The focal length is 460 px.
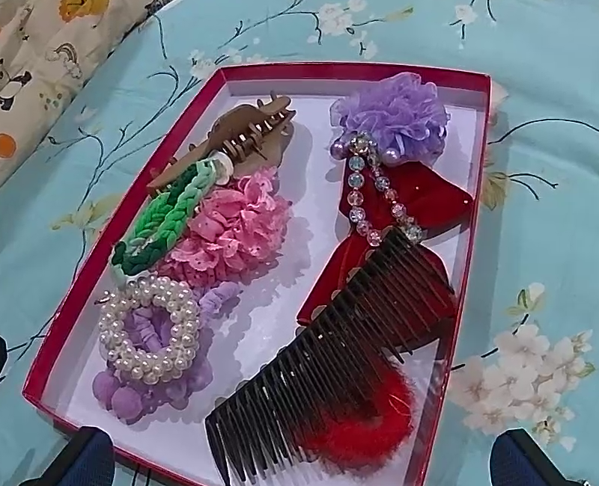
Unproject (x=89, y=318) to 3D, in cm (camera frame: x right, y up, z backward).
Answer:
(-13.0, -4.4, -26.1)

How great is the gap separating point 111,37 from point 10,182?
201 mm

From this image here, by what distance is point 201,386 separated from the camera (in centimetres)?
22.2

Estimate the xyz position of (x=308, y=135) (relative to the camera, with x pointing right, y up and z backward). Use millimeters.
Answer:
(7, 75, -318)

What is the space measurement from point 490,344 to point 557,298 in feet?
0.15

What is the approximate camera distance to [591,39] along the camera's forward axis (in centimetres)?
28.3

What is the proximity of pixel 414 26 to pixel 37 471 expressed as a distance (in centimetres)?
41.2

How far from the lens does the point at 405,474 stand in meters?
0.18

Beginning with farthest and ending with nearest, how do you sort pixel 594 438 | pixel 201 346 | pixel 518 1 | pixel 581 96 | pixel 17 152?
pixel 17 152
pixel 518 1
pixel 581 96
pixel 201 346
pixel 594 438

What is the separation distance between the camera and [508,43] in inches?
12.10

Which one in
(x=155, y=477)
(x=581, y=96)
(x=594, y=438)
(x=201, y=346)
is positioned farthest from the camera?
(x=581, y=96)

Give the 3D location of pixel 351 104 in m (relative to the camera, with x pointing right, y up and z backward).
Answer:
(0.033, 0.090, -0.287)

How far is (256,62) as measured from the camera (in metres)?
0.38

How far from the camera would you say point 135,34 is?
0.46 m

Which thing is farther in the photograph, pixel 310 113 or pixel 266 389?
pixel 310 113

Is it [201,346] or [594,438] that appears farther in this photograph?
[201,346]

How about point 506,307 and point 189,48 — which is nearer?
point 506,307

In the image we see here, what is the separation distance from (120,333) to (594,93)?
343mm

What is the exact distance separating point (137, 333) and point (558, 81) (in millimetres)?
323

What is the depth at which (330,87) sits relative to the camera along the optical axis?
33.7cm

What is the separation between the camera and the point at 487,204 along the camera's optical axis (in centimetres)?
25.2

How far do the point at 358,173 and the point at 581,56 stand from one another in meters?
0.22

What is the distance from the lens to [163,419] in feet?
0.71
